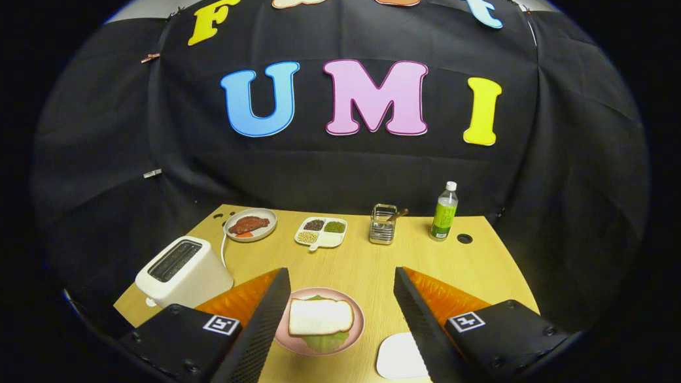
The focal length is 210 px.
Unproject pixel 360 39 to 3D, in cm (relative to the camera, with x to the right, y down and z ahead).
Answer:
(6.4, -57.5, 53.3)

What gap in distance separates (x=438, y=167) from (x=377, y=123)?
289mm

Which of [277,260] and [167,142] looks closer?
[277,260]

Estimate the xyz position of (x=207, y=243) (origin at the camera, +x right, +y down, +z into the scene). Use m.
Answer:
(-0.298, 0.134, 0.400)

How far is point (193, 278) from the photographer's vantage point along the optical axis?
31.8 centimetres

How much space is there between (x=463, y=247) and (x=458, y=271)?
0.12 m

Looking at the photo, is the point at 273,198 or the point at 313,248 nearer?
the point at 313,248

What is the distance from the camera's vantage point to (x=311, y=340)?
30.9 centimetres

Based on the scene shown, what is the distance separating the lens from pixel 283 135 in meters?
0.74

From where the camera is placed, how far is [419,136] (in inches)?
26.73

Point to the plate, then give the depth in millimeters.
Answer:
(359,327), 339 millimeters

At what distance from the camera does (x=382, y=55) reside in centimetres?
55.4

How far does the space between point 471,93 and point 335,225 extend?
2.352 ft

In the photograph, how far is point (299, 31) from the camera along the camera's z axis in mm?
532

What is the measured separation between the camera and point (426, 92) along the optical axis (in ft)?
1.96

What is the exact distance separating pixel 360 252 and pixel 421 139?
0.47 metres

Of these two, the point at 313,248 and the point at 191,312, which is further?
the point at 313,248

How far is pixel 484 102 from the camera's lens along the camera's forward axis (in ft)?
1.88
